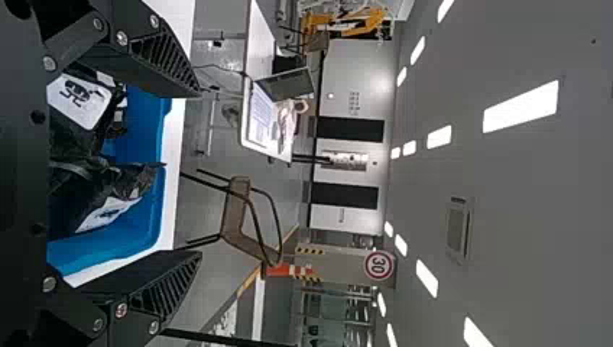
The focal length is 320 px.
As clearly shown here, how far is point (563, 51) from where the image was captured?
8.085ft

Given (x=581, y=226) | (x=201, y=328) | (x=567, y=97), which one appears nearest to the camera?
(x=581, y=226)

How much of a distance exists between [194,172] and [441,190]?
4077 millimetres

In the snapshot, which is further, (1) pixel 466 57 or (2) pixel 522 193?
(1) pixel 466 57

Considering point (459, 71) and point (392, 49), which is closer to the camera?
point (459, 71)

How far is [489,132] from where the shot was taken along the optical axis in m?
3.63

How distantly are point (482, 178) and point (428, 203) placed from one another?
2129mm

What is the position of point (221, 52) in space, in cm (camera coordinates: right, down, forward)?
(-77.8, -103.8, 272.0)

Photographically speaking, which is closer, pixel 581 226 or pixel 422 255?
pixel 581 226

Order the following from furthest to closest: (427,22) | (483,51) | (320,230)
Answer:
(320,230)
(427,22)
(483,51)

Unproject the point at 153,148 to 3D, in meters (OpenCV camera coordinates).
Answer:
(-0.236, -0.036, 0.468)

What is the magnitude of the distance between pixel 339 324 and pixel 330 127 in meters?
6.58

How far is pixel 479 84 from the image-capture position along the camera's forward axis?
402.7 centimetres

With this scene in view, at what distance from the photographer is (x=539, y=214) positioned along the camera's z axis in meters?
2.58

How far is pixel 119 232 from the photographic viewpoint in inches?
17.90

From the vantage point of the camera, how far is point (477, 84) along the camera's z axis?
4.06 m

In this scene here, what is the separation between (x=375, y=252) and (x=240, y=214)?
129.71 inches

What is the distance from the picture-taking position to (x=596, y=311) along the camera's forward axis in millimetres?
1959

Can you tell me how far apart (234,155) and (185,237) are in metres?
1.20

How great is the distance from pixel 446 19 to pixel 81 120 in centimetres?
653.4

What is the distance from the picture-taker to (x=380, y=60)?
9.37 m

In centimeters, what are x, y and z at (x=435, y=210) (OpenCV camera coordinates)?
(212.9, 65.7, 535.8)

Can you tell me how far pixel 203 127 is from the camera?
2.47 metres
